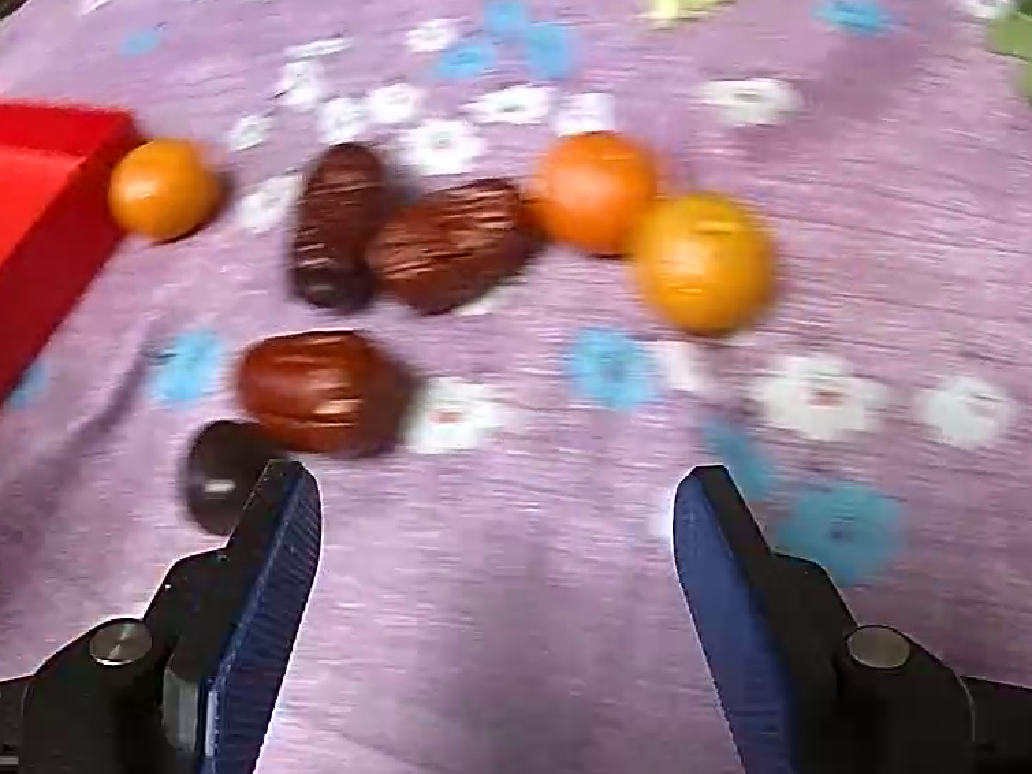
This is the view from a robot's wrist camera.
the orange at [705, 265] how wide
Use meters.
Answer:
About 0.032 m across.
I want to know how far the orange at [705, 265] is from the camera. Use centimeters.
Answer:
17.9 cm, roughly.
